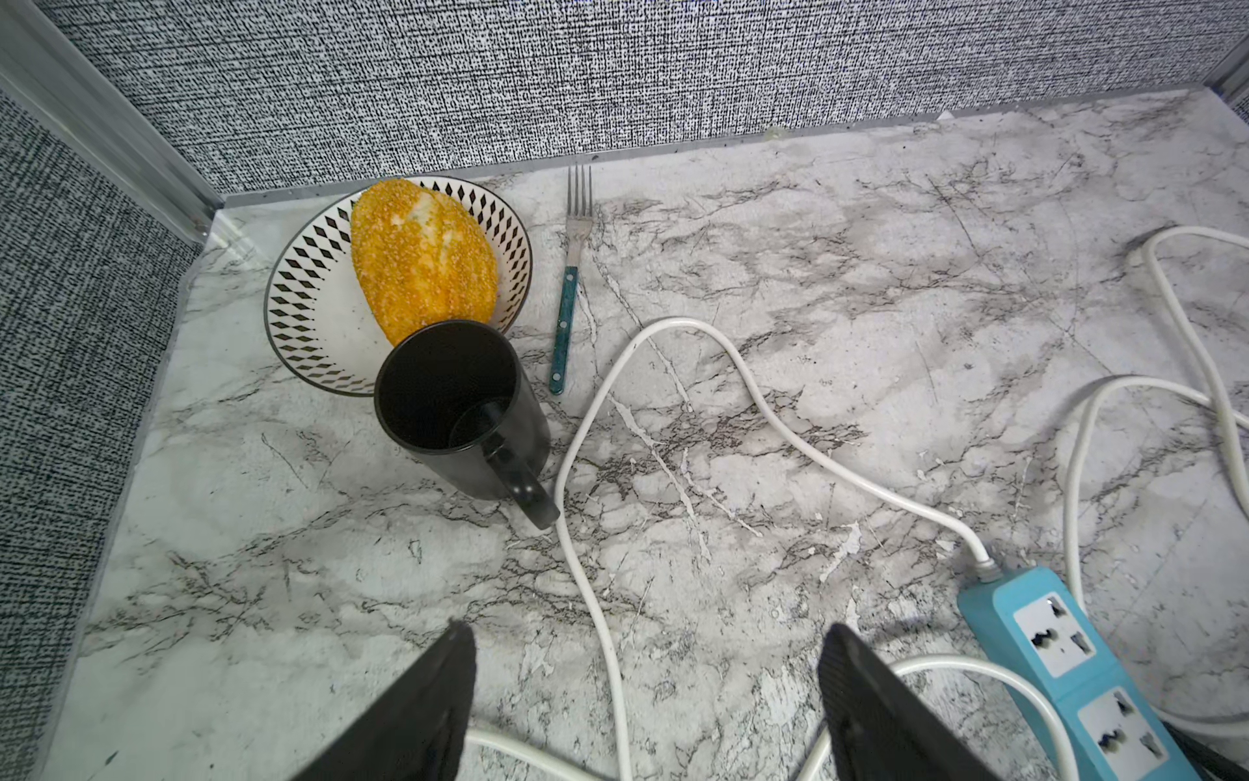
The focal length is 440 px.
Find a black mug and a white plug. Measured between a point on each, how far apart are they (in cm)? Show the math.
Black mug: pixel (457, 408), depth: about 31.4 cm
White plug: pixel (1047, 622), depth: about 25.2 cm
Offset across the image: about 38.4 cm
Depth offset = 31.4 - 25.2 = 6.2 cm
Distance = sqrt(offset across the image^2 + depth offset^2) = sqrt(38.4^2 + 6.2^2) = 38.9 cm
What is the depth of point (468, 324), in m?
0.257
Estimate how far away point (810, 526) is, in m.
0.304
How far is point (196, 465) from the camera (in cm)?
31.6
